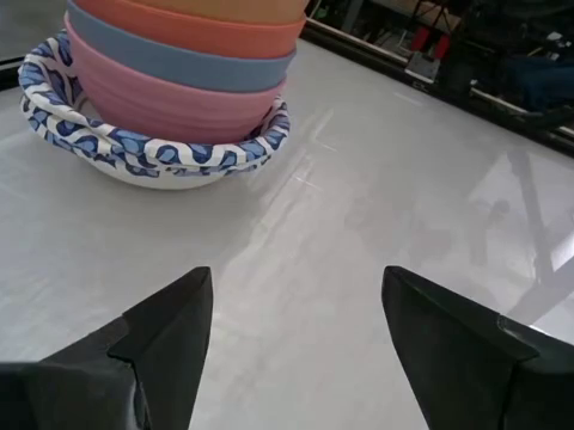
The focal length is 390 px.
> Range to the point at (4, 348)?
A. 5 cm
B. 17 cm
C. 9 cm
B
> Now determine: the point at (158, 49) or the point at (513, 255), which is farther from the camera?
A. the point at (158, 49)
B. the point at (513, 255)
B
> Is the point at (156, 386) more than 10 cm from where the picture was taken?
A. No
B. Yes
A
